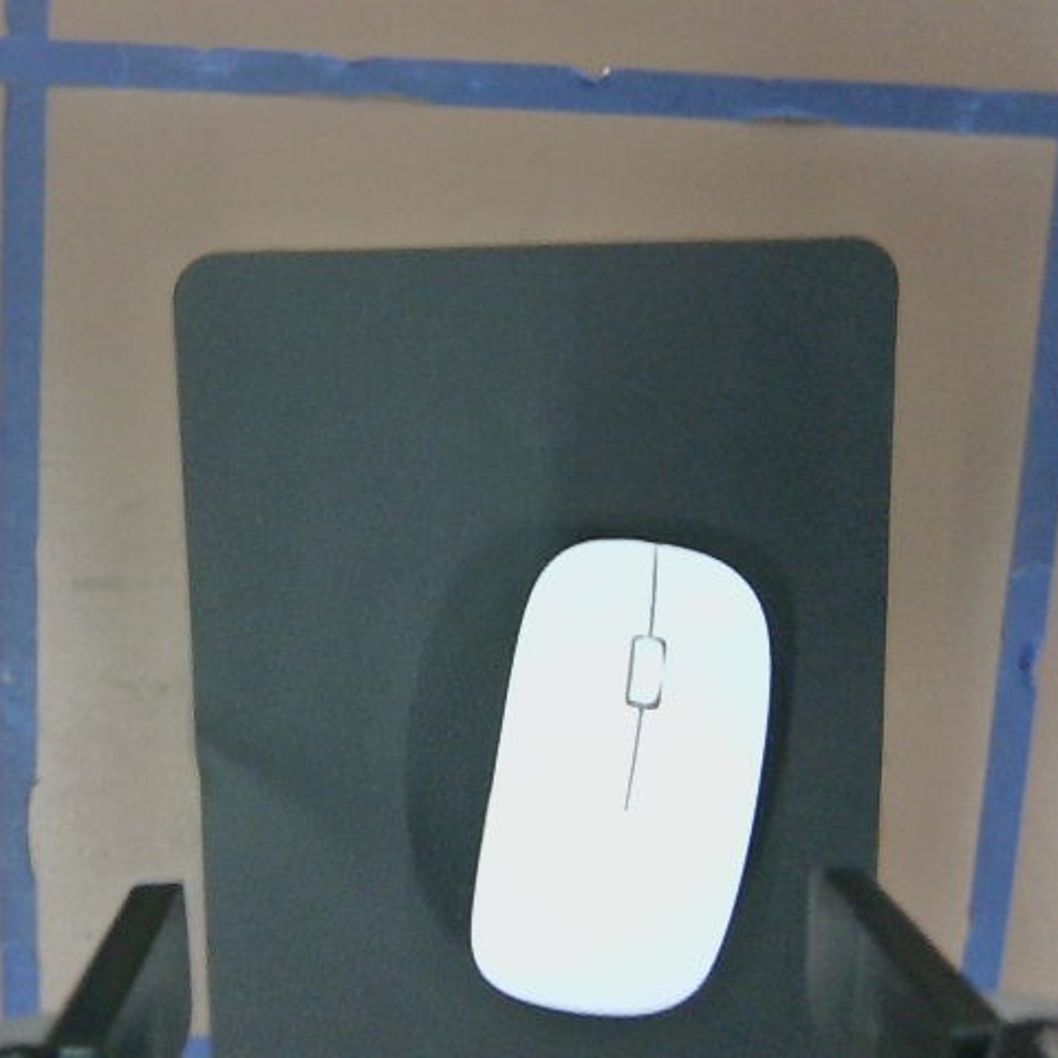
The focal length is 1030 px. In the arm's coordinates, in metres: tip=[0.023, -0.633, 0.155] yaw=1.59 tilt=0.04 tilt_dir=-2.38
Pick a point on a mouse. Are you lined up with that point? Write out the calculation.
Mouse: at (629, 754)
Going straight down, the gripper lands at: (476, 718)
Offset right in the image: about 0.037 m
Offset up in the image: about -0.006 m
Image right, in the arm's axes = (cos(yaw), sin(yaw)) = (cos(1.59), sin(1.59)) = (-0.019, 1.000)
Image up, in the arm's axes = (-sin(yaw), cos(yaw)) = (-1.000, -0.019)
Move = offset right * image right + offset up * image up = 0.037 * (-0.019, 1.000) + (-0.006) * (-1.000, -0.019) = (0.005, 0.037) m
New position = tip + move = (0.023, -0.633) + (0.005, 0.037) = (0.028, -0.596) m
Length of the move = sqrt(0.005^2 + 0.037^2) = 0.037 m
Lined up (within 0.02 m)? 0.037 >= 0.02, so no
